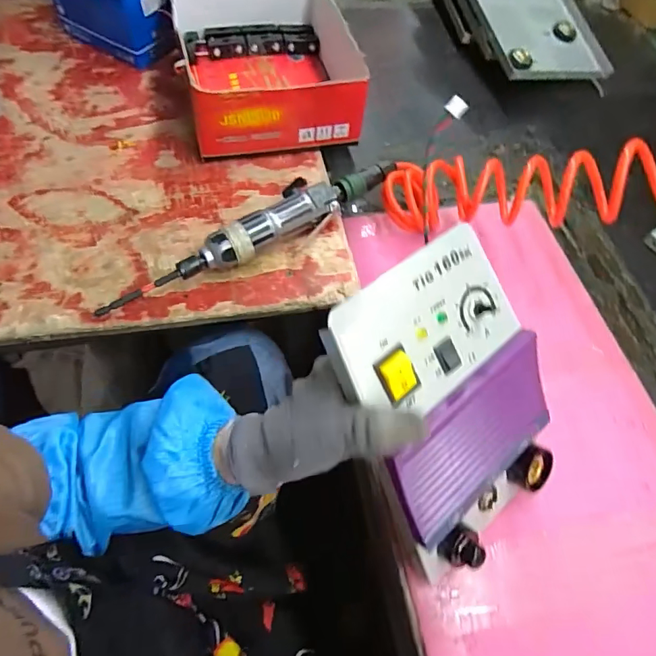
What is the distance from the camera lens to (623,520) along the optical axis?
404 mm

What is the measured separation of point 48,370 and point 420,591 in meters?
0.78

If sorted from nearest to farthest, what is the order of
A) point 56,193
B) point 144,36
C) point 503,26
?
1. point 56,193
2. point 144,36
3. point 503,26

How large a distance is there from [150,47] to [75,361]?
0.56 meters

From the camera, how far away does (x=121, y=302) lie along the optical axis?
0.43m

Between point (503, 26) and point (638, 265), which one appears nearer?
point (638, 265)

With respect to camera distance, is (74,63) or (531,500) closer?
(531,500)

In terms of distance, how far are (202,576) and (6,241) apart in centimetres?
39.3

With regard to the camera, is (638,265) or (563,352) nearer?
(563,352)

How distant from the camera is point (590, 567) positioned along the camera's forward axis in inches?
15.10

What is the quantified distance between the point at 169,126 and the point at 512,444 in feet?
1.77

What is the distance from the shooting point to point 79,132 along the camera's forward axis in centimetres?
57.4

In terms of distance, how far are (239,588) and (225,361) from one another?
0.24 meters

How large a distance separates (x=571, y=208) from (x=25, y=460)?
25.04 inches

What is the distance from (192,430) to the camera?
12.98 inches

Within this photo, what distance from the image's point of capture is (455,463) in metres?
0.32

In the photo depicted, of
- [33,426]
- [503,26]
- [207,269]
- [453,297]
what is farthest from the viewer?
[503,26]

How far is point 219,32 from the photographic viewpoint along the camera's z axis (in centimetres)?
66.3

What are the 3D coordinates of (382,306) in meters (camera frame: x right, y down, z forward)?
(0.033, -0.013, 0.284)

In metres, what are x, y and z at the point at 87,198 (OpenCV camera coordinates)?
(-0.267, -0.143, 0.520)

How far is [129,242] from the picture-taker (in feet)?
1.61

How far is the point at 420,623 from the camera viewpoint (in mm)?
353

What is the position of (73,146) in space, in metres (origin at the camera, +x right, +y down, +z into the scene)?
(-0.306, -0.218, 0.562)
